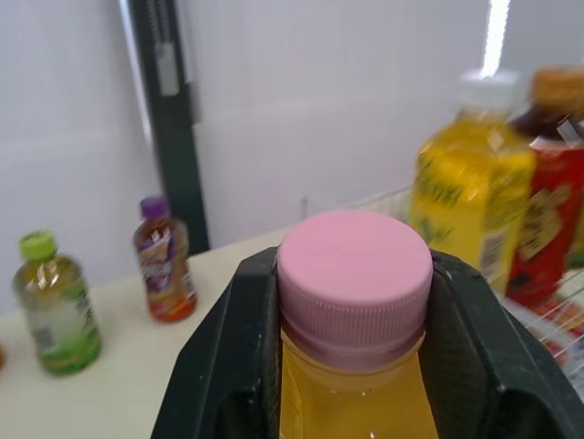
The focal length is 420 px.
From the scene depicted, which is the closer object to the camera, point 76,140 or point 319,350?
point 319,350

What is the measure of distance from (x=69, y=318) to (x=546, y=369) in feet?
1.501

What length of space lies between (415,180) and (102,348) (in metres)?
0.414

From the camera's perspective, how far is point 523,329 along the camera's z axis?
2.55 inches

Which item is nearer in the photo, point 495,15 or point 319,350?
point 319,350

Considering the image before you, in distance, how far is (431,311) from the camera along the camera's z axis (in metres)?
0.080

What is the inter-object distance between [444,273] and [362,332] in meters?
0.020

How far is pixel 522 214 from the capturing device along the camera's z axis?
0.763ft

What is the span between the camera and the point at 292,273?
7.9 centimetres

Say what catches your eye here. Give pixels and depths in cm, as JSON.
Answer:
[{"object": "pink cap", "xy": [356, 271], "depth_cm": 7.9}]

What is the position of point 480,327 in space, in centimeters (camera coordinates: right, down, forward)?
(2.9, 1.7, 6.4)

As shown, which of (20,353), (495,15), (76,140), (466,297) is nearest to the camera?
(466,297)

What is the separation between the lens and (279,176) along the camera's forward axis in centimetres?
85.6

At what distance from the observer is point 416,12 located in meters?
0.827

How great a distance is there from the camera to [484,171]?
0.210m

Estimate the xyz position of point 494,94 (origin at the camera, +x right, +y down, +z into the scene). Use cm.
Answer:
(10.2, -6.3, 20.7)

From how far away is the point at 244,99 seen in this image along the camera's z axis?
2.509 ft

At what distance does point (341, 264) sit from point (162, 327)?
18.95 inches
